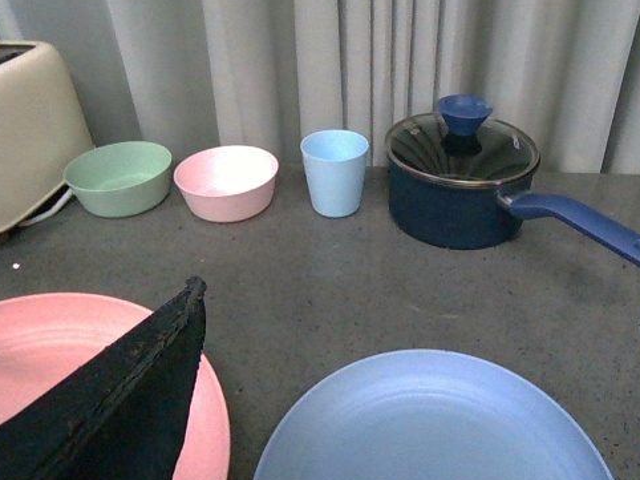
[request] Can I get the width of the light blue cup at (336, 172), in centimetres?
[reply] around 6.6 cm
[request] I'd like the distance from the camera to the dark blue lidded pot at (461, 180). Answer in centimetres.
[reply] around 51.2 cm
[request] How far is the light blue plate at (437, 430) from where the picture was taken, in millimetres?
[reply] around 369 mm
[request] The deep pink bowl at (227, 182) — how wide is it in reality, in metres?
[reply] around 0.112 m
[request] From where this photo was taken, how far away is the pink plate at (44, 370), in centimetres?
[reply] around 39.6 cm
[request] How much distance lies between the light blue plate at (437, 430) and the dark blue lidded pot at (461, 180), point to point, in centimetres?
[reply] around 23.0 cm
